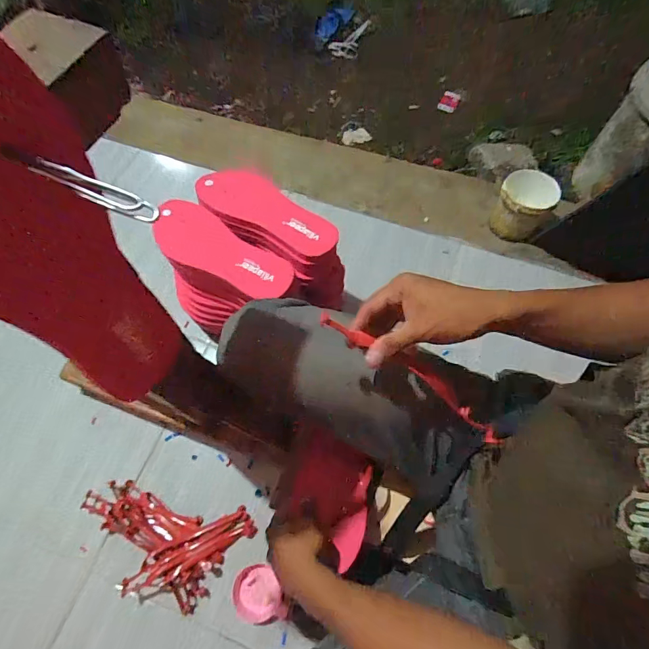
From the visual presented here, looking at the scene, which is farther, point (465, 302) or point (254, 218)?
point (254, 218)

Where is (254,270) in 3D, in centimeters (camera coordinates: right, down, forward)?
(-10.1, -7.8, 56.0)

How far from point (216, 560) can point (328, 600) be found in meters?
0.329

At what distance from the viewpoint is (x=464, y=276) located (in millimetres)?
828

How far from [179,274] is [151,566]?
17.22 inches

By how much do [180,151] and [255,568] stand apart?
1239 mm

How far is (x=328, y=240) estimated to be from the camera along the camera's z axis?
0.575 metres

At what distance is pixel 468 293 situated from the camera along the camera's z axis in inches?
12.64

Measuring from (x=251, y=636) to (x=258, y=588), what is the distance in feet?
0.192

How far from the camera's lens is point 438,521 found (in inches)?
16.75

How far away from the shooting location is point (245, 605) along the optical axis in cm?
57.3

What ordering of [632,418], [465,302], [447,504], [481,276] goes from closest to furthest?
[632,418] → [465,302] → [447,504] → [481,276]

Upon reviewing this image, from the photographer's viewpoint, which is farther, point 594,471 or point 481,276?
point 481,276

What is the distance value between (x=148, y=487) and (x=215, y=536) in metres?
0.140

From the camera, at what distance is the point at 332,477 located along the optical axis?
48.1cm

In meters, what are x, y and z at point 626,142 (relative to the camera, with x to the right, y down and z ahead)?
(0.800, -0.483, 1.029)

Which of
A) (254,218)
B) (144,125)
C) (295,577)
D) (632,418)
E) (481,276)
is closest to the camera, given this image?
(632,418)

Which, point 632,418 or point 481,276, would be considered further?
point 481,276

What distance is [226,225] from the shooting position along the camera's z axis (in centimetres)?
59.7

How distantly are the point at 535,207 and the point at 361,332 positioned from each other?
2.421 feet

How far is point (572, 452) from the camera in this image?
0.339 m

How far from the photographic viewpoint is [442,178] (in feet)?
3.446

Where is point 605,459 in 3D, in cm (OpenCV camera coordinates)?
(22.9, 11.0, 31.6)
